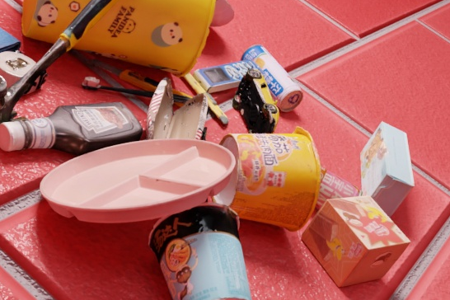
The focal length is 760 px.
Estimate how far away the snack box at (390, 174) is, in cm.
123.8
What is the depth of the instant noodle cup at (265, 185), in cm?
101.5
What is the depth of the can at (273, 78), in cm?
134.8
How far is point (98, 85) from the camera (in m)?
1.142
